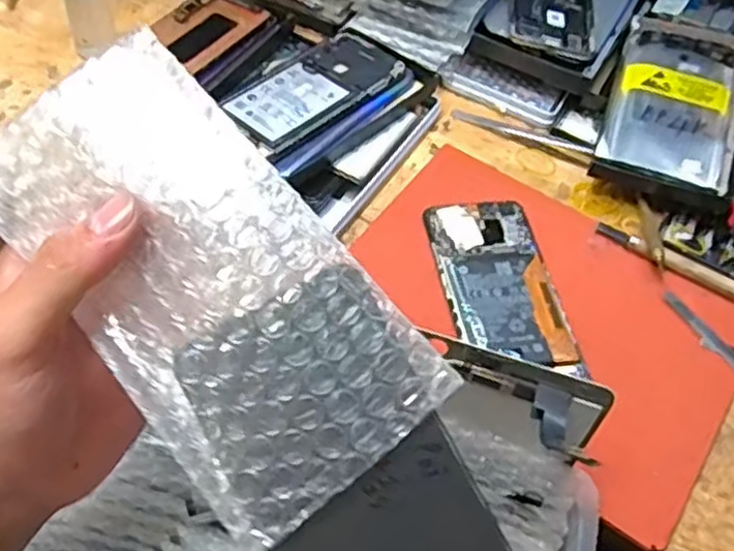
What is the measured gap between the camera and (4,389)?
8.85 inches

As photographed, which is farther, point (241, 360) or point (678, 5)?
point (678, 5)

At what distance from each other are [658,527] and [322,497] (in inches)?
10.36

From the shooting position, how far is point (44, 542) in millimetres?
339

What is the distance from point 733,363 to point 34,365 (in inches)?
16.72

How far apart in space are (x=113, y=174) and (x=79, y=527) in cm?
19.8

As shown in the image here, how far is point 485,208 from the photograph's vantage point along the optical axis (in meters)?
0.53

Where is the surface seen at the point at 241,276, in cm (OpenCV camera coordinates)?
(-4.2, 0.0, 23.3)

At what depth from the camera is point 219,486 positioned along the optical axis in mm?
231

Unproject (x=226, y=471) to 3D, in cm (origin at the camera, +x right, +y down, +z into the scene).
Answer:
(-4.6, 6.4, 23.0)

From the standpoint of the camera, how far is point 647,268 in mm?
514

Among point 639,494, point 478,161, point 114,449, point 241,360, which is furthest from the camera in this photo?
point 478,161

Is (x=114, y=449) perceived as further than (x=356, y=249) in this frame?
No

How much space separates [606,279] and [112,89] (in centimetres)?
37.2

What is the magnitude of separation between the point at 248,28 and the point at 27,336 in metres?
0.43

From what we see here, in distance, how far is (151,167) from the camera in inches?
9.46

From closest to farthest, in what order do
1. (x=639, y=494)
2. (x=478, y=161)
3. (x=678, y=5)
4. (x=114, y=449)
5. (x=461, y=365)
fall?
(x=114, y=449) < (x=461, y=365) < (x=639, y=494) < (x=478, y=161) < (x=678, y=5)

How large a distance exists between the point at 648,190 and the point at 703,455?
0.625 feet

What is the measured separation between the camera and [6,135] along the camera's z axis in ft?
0.79

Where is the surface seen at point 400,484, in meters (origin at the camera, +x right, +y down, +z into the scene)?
(0.010, 0.068, 0.235)

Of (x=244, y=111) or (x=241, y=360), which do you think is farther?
(x=244, y=111)

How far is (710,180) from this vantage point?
1.732ft

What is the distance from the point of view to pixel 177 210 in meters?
0.24
